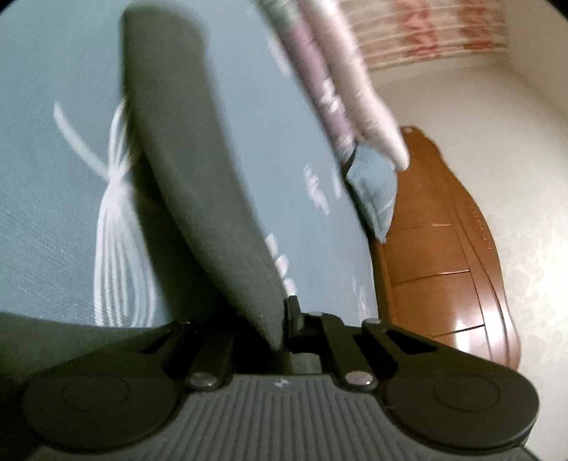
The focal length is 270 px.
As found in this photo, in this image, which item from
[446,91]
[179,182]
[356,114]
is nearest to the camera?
[179,182]

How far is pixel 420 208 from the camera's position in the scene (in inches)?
46.56

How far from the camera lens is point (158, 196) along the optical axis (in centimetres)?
11.8

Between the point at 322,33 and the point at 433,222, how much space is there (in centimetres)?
95.8

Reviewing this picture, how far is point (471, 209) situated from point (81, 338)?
5.063ft

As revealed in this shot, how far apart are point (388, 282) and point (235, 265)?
105.6 centimetres

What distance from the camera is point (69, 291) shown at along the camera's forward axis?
0.226ft

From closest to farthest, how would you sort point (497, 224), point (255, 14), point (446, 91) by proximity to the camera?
1. point (255, 14)
2. point (497, 224)
3. point (446, 91)

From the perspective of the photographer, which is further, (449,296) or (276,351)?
(449,296)

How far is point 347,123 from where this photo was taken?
34.98 inches

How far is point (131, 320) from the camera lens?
9.1 cm

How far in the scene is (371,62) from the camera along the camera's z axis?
1.903 m

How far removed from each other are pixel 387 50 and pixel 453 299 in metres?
2.136

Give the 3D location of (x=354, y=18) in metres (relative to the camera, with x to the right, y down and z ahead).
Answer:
(0.621, -1.862, 1.572)

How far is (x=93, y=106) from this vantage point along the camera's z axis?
0.286ft

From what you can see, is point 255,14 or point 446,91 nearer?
point 255,14

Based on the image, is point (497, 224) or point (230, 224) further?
point (497, 224)

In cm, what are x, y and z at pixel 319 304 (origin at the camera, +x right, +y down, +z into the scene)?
(5.0, 8.3, 33.6)

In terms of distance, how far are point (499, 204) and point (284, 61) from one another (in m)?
1.351

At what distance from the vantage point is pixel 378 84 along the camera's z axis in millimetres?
2115

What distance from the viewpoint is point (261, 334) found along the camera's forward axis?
0.325ft

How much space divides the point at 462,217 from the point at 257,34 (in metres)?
1.236

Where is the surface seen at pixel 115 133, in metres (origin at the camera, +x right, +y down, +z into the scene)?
(-0.078, -0.051, 0.100)
